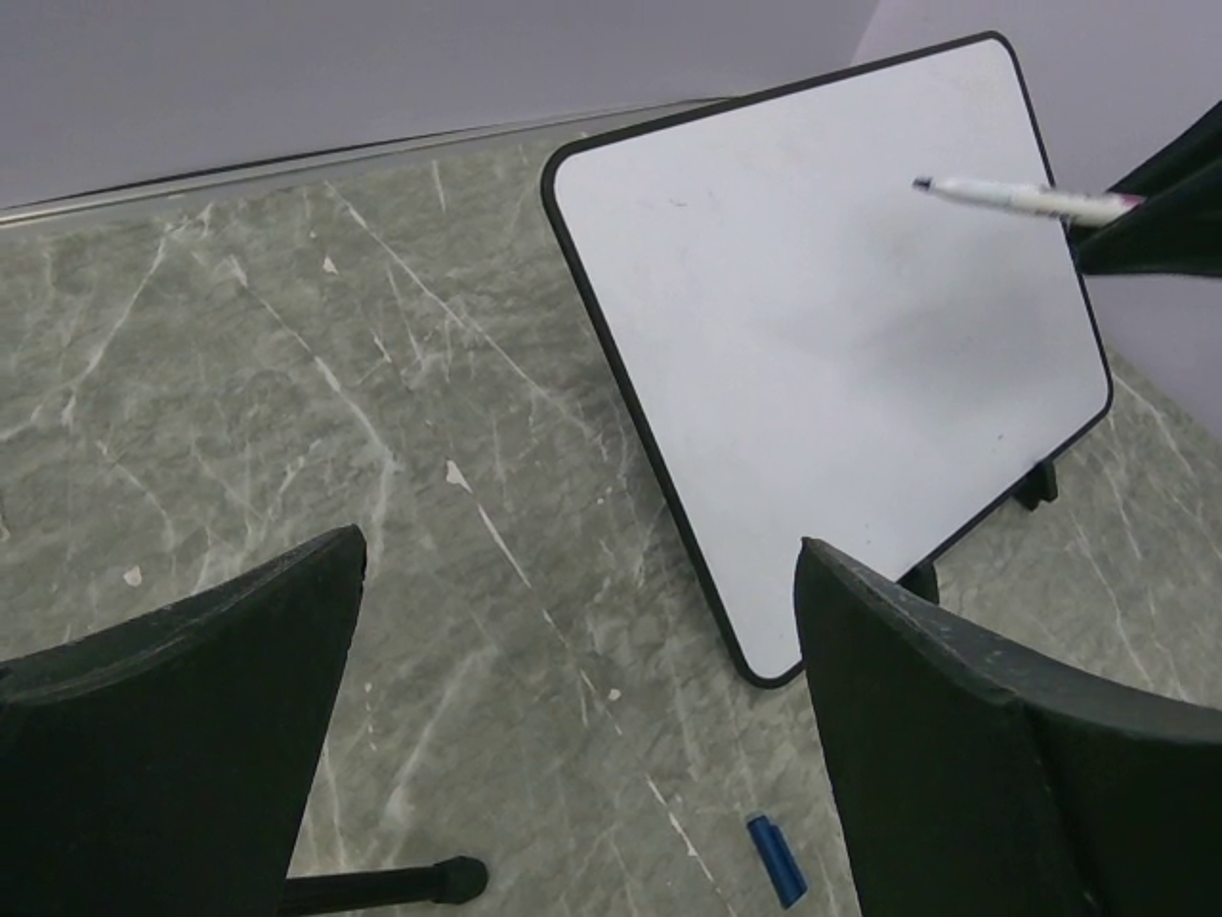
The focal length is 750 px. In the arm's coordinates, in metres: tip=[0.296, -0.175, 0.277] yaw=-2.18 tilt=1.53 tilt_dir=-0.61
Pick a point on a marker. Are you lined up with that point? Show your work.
Marker: at (1024, 199)
Spot straight below the gripper: (481, 826)
Offset right in the picture ≈ 0.147 m
Offset up in the picture ≈ 0.153 m
Picture right, in the arm's axes = (cos(yaw), sin(yaw)) = (cos(-2.18), sin(-2.18)) = (-0.572, -0.820)
Picture up, in the arm's axes = (-sin(yaw), cos(yaw)) = (0.820, -0.572)
Move = offset right × picture right + offset up × picture up = 0.147 × (-0.572, -0.820) + 0.153 × (0.820, -0.572) = (0.041, -0.208) m
New position = tip + move = (0.296, -0.175) + (0.041, -0.208) = (0.337, -0.383) m
Distance to move = √(0.041² + (-0.208)²) = 0.212 m
Lined up (within 0.02 m)? 0.212 ≥ 0.02, so no
